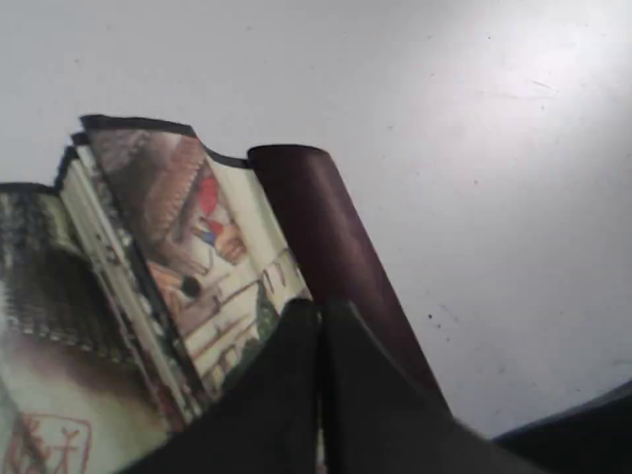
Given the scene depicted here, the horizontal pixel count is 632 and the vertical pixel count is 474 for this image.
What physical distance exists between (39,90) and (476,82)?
156 millimetres

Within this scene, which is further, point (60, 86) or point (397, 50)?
point (397, 50)

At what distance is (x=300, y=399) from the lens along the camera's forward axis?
3.22 inches

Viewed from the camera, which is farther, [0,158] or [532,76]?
[532,76]

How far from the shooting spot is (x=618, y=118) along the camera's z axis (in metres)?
0.262

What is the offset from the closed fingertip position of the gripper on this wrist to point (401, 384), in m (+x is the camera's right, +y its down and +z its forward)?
(0.012, -0.001, -0.037)

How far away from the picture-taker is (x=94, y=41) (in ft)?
0.514

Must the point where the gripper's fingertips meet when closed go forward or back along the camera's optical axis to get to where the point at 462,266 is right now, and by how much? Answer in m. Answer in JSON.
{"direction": "forward", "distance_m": 0.047}

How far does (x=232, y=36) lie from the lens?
18.0 cm

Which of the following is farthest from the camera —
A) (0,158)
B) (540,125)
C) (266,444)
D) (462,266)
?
(540,125)

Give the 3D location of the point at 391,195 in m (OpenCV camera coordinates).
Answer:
(0.022, -0.012, 0.174)

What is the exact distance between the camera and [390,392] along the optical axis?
82 mm

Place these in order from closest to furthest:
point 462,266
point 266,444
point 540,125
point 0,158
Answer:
point 266,444, point 0,158, point 462,266, point 540,125

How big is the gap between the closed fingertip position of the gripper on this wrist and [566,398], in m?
0.077

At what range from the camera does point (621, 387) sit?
170 millimetres

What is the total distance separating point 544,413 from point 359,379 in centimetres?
8.9

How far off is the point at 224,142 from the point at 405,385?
0.093 m

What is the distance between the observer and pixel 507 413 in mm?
149

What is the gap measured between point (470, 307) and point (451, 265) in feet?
0.043

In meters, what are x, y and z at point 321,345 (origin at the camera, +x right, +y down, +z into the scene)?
(0.001, 0.018, 0.100)

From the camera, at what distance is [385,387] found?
8.4cm

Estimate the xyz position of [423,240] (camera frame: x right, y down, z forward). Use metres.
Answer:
(0.031, 0.001, 0.170)

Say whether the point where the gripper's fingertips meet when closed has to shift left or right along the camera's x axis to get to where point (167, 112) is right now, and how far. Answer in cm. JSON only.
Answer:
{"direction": "left", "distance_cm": 3.9}

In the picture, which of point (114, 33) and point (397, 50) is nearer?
point (114, 33)

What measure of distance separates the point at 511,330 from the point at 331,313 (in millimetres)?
74

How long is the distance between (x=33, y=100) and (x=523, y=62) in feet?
0.650

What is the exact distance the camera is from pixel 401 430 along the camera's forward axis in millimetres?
72
